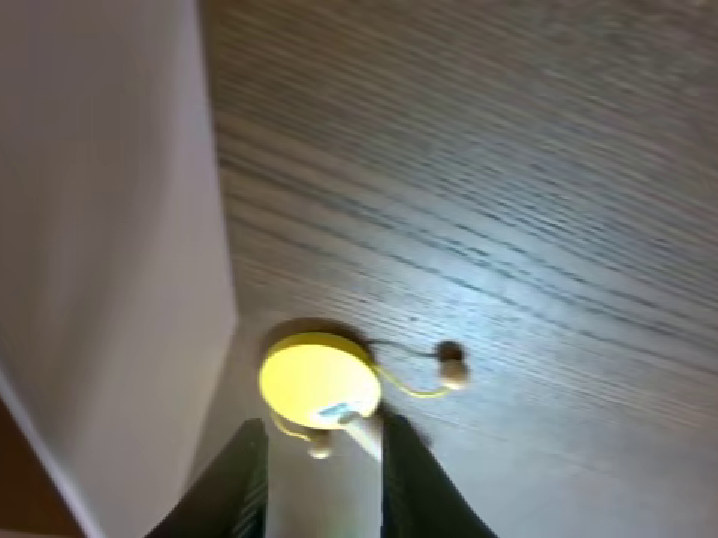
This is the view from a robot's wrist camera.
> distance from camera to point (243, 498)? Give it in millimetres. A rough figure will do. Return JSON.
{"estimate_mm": 67}
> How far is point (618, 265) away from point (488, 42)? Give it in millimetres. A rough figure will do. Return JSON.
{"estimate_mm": 90}
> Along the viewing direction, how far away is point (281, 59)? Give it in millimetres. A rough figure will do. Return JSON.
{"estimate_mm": 134}
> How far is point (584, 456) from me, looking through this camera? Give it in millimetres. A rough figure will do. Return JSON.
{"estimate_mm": 241}
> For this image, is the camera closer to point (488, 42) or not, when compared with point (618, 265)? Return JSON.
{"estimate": true}
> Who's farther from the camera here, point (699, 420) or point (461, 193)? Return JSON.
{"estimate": "point (699, 420)"}
